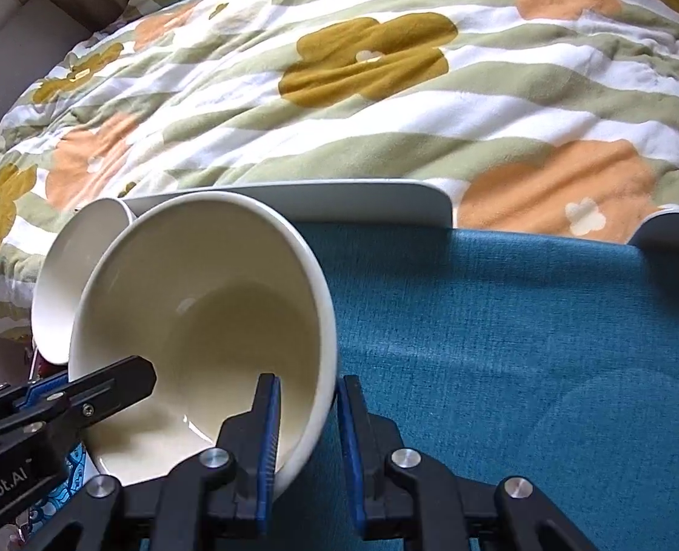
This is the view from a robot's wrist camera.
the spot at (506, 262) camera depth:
16.9 centimeters
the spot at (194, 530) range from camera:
4.9 centimeters
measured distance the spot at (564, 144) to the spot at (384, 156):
22.7 centimeters
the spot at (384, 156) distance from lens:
40.8 centimeters
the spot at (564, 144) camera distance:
36.9 centimeters
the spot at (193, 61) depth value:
65.2 centimeters
